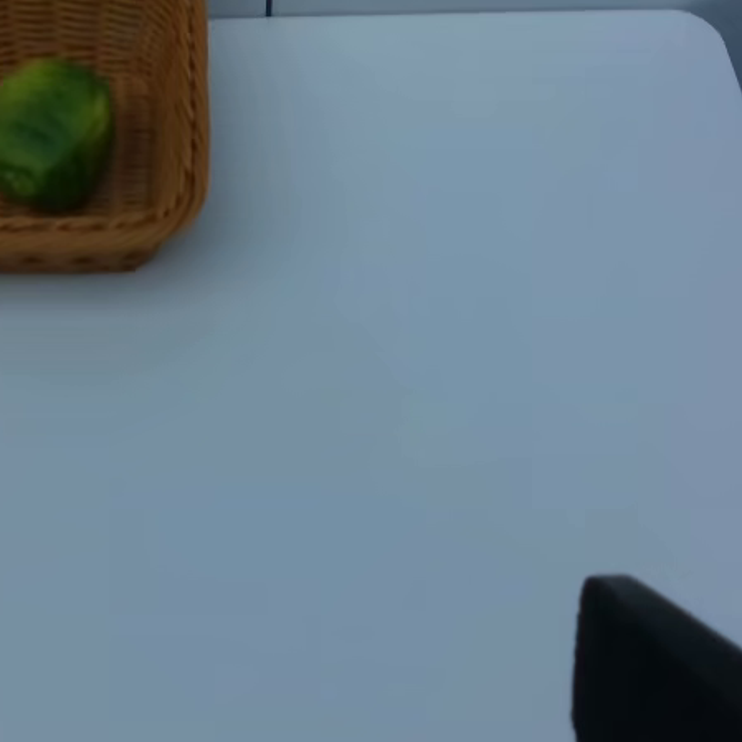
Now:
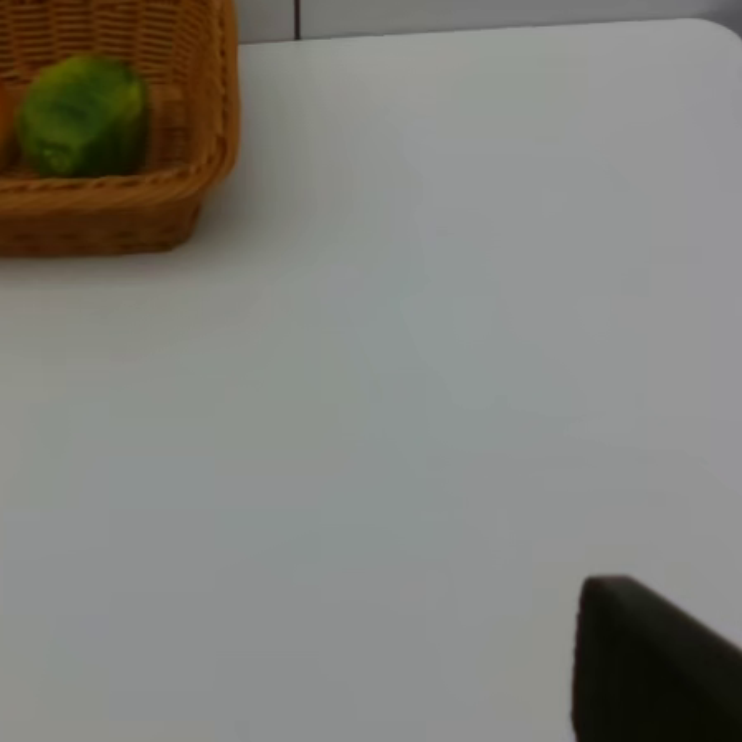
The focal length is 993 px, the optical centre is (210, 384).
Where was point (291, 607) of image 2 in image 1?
[251, 669]
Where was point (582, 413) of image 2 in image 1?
[533, 469]
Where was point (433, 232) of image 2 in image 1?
[400, 257]
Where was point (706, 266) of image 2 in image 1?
[664, 308]
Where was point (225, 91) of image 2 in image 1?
[194, 116]
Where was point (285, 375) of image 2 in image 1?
[249, 418]
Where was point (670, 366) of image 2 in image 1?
[620, 419]
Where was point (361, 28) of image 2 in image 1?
[335, 7]
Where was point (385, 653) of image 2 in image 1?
[338, 718]
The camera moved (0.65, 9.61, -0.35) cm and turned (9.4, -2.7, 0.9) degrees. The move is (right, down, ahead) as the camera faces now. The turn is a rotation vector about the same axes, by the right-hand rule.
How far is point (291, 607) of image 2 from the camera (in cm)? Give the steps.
Same point in image 1: (251, 669)
Lens distortion: small
Corrected for the turn = (251, 669) rotated by (-9.4, 2.7, -0.9) degrees = (308, 856)
Disparity in y = 856 - 607 = 249 px
Pixels from centre = 856 - 384 = 472 px
Depth = (focal length * move down - pixels from centre * move ahead) / disparity = (993 * 9.61 - 472 * (-0.35)) / 249 = (9542.73 - (-165.2)) / 249 = 9707.93 / 249 = 39.0 cm
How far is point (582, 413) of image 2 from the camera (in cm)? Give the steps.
Same point in image 1: (533, 469)
Lens distortion: small
Corrected for the turn = (533, 469) rotated by (-9.4, 2.7, -0.9) degrees = (598, 634)
Disparity in y = 634 - 413 = 221 px
Pixels from centre = 634 - 384 = 250 px
Depth = (focal length * move down - pixels from centre * move ahead) / disparity = (993 * 9.61 - 250 * (-0.35)) / 221 = (9542.73 - (-87.5)) / 221 = 9630.23 / 221 = 43.6 cm
